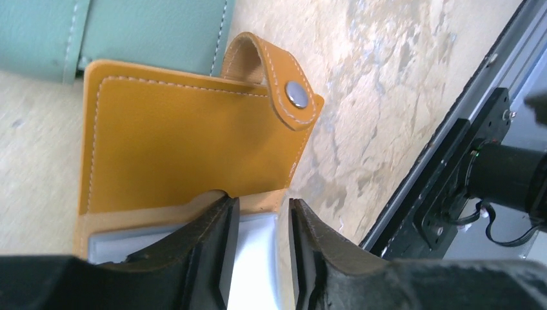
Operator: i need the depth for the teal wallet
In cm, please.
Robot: 7.5 cm.
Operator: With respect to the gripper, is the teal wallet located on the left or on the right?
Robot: Left.
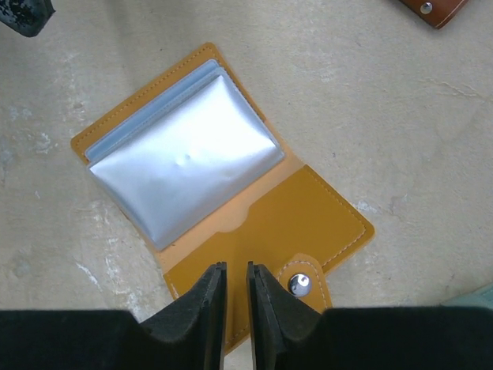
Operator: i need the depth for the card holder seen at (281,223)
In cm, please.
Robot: 18.0 cm.
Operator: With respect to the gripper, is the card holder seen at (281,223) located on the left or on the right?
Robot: Right.
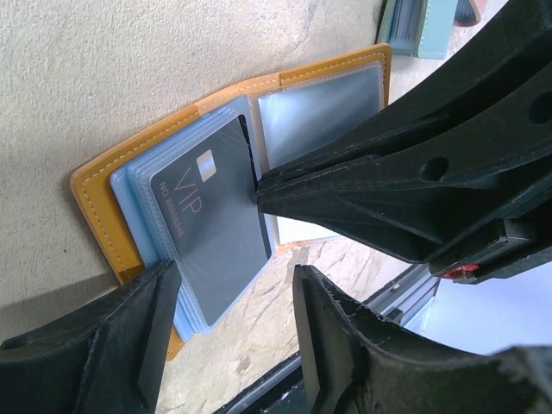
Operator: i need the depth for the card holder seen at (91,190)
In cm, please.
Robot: 12.0 cm.
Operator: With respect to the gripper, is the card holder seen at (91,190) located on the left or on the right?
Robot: Left.
